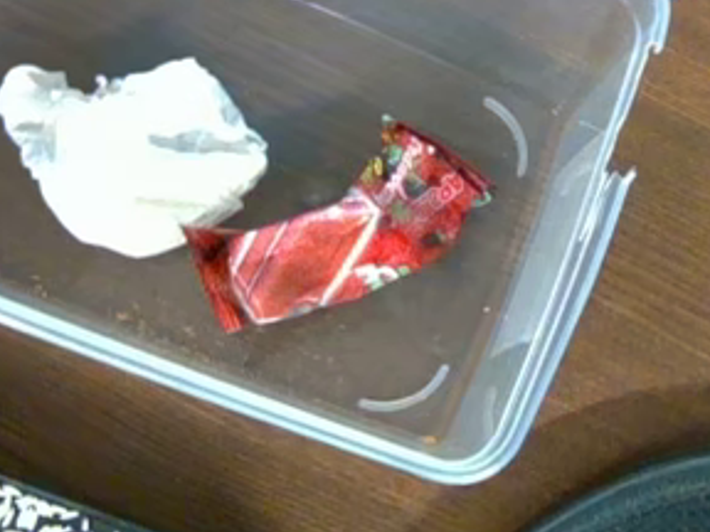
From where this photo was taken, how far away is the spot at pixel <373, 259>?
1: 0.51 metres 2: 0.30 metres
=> 2
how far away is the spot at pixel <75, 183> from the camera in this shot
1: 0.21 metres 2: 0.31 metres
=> 2
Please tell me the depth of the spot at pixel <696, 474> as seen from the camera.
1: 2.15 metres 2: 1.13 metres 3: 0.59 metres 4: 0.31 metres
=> 4
